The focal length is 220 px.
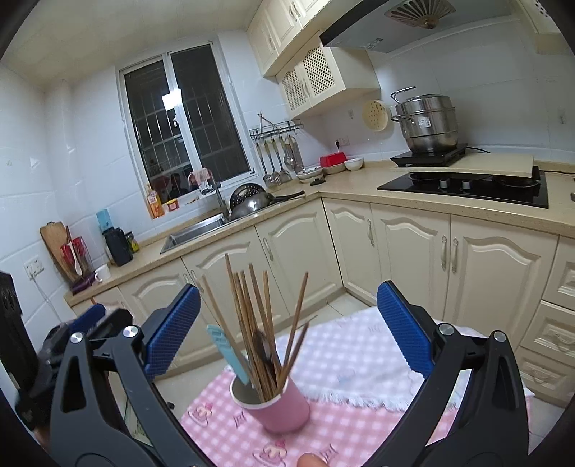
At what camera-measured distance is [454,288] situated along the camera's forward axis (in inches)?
25.23

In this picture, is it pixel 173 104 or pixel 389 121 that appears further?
pixel 173 104

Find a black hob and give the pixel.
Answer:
(468,184)

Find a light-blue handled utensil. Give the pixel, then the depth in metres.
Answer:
(228,354), 0.252 metres

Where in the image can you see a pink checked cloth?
[352, 416]

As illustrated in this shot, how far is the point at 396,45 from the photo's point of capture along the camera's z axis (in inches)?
33.24

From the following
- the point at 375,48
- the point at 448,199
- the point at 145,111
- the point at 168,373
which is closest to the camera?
the point at 448,199

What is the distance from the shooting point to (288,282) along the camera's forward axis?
1.320 metres

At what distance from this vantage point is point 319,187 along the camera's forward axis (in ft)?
4.630

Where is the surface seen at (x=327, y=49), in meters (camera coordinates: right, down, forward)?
(0.221, -1.014, 1.004)

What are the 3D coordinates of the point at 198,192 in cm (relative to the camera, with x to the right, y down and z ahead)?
(-70.6, -22.7, 161.5)

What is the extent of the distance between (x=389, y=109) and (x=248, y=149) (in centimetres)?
111.2

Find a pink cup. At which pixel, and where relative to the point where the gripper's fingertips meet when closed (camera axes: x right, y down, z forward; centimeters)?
[279,407], offset (-1.3, 18.8, 6.8)

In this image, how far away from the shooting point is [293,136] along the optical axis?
5.865 ft

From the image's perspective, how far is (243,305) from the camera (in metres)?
0.278

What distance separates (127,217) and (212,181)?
28.50 inches

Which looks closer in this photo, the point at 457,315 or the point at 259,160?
the point at 457,315

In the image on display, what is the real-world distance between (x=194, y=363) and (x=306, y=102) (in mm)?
1964

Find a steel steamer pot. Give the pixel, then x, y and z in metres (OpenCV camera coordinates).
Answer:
(426, 121), at (0.555, -0.405, 0.714)

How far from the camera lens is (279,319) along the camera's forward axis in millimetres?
1340

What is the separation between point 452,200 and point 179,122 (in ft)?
5.957

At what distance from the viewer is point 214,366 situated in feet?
3.773
